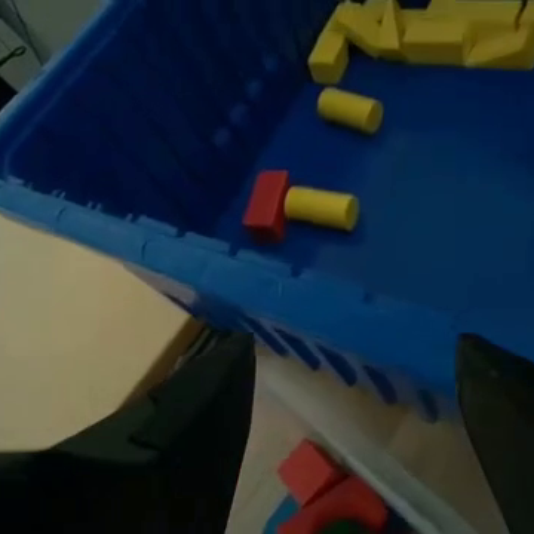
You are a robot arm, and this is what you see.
The side offset from the fingertips to the flat-faced red plastic block near (264, 220) works out to 57 mm left.
To be level with the flat-faced red plastic block near (264, 220), the gripper must still advance 323 mm.
The yellow brick near (328, 60) lies roughly 449 mm from the fingertips.
